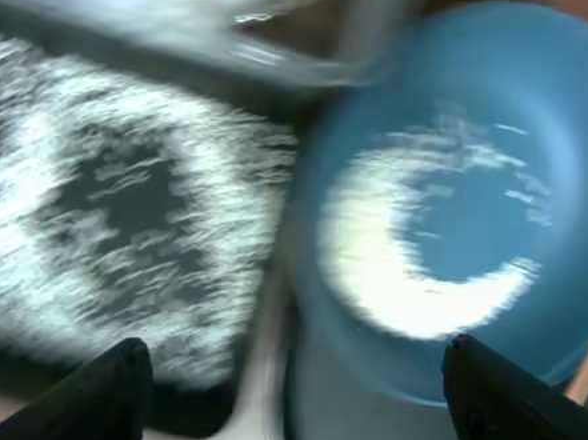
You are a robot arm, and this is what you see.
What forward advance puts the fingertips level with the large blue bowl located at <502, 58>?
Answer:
Around 16.7 centimetres to go.
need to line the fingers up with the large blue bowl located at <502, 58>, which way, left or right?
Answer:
Right, as far as I can tell.
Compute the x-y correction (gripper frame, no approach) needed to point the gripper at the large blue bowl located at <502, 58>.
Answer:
Move the gripper 10.6 centimetres right and 4.2 centimetres up.
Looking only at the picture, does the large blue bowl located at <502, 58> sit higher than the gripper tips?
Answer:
Yes.
